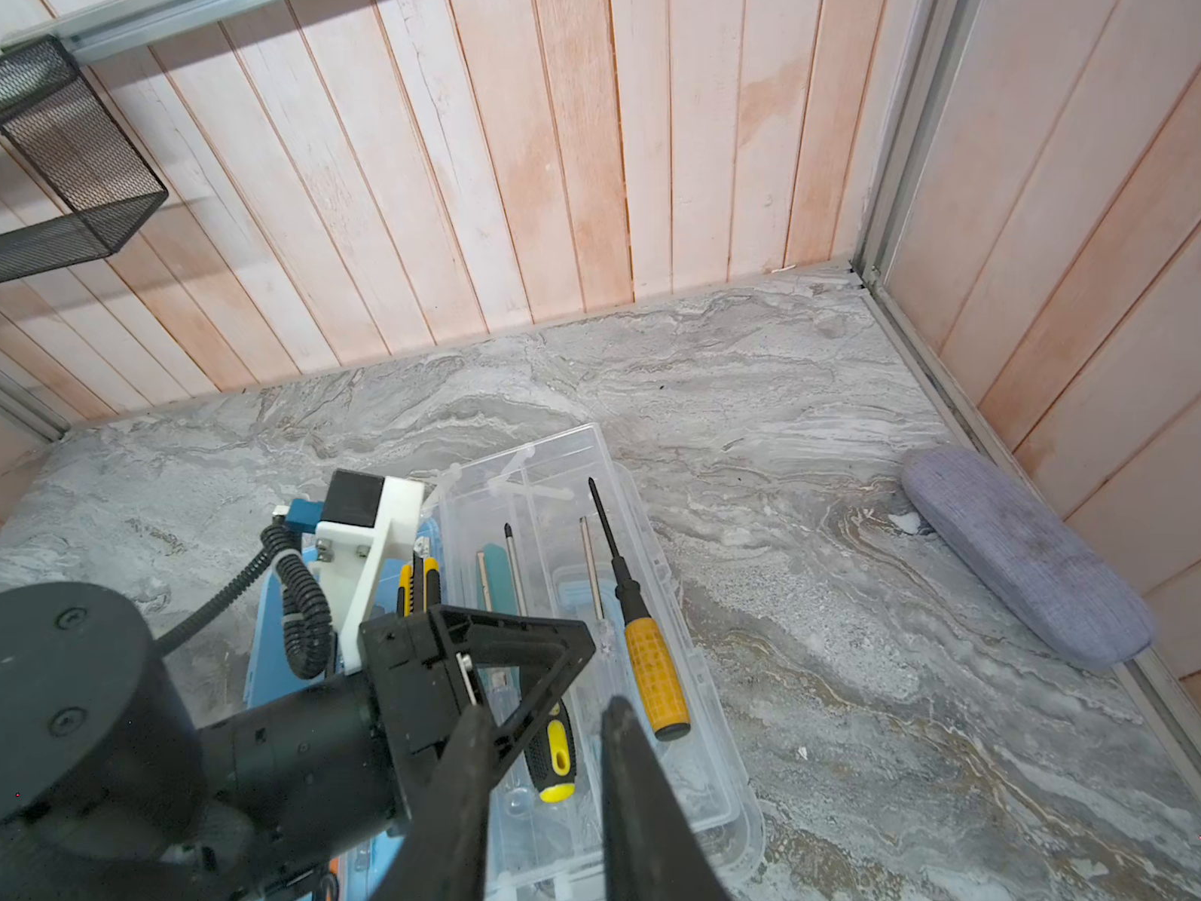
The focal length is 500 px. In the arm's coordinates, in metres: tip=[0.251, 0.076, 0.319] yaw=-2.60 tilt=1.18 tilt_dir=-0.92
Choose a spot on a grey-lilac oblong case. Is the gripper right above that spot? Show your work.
Grey-lilac oblong case: at (1022, 562)
Going straight down, the gripper lands at: (652, 847)
Offset right in the picture ≈ 0.269 m
Offset up in the picture ≈ 0.136 m
Picture right, in the arm's axes = (cos(yaw), sin(yaw)) = (cos(-2.60), sin(-2.60)) = (-0.857, -0.516)
Picture up, in the arm's axes = (-sin(yaw), cos(yaw)) = (0.516, -0.857)
Move = offset right × picture right + offset up × picture up = 0.269 × (-0.857, -0.516) + 0.136 × (0.516, -0.857) = (-0.160, -0.255) m
Target = tip + move = (0.251, 0.076) + (-0.160, -0.255) = (0.091, -0.179) m
Distance to move = √((-0.160)² + (-0.255)²) = 0.301 m
Lined up (within 0.02 m)? 0.301 ≥ 0.02, so no
